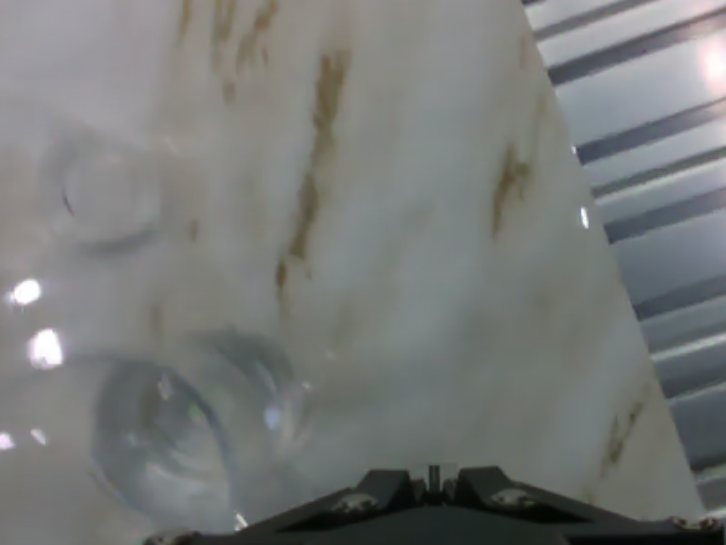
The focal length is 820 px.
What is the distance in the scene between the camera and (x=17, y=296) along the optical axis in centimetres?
41.8

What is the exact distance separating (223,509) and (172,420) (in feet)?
0.162

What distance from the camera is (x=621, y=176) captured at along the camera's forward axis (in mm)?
372

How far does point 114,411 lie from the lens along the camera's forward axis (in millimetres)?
414

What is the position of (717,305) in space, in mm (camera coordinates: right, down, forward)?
(165, 15, 369)

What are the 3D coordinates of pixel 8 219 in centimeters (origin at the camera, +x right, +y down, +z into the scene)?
(-17.0, -2.6, 41.6)

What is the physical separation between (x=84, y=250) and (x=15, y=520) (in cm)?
13.7

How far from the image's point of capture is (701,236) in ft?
1.207

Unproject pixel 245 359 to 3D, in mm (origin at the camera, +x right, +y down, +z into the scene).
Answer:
(-56, 42, 403)

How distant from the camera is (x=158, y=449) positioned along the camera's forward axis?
41.1 cm

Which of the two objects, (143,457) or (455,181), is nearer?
(455,181)

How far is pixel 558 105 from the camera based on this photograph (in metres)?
0.373

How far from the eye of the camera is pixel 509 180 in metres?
0.378

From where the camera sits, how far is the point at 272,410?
0.402 m

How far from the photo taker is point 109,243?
0.409 metres

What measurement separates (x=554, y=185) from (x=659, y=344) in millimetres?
90

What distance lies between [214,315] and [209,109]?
98 millimetres

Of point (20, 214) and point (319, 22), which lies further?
point (20, 214)

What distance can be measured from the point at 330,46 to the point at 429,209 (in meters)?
0.090

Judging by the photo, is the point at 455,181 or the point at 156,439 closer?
the point at 455,181

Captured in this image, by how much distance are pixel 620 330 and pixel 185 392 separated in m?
0.210
